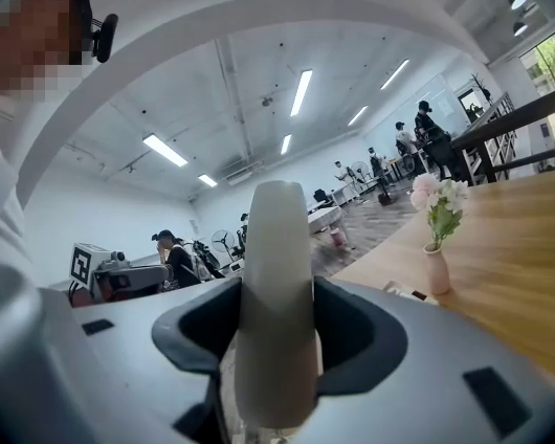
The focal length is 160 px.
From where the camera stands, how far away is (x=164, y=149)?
2.047 m

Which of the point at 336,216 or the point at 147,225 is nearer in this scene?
the point at 336,216

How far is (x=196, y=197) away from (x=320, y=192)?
4.811 meters

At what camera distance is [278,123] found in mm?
4171

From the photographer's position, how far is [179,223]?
14.485 ft

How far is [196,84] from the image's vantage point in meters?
1.770

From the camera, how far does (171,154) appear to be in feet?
7.414

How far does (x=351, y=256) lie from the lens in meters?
2.302

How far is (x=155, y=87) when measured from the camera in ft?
4.681

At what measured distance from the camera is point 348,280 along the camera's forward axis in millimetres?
600

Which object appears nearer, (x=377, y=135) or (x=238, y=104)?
(x=238, y=104)

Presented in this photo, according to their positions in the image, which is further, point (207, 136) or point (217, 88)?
point (207, 136)

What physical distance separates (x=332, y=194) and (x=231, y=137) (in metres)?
4.098

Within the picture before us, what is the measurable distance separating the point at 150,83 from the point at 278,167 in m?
4.776

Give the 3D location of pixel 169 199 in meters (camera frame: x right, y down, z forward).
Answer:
(-3.350, -0.621, 4.282)

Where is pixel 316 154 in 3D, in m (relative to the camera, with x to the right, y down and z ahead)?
(1.561, -2.638, 5.742)

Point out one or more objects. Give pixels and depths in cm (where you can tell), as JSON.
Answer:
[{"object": "vase", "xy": [434, 268]}, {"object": "handset", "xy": [276, 293], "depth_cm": 9.1}]

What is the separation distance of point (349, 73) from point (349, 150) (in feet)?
10.059
